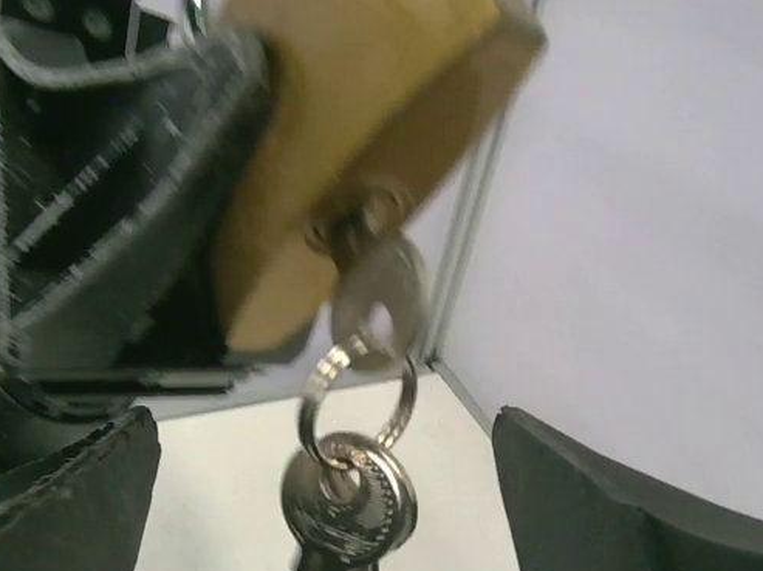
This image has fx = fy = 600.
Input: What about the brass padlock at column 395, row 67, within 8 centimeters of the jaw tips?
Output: no
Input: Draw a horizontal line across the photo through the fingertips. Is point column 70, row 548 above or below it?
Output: below
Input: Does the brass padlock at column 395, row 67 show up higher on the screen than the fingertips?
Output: yes
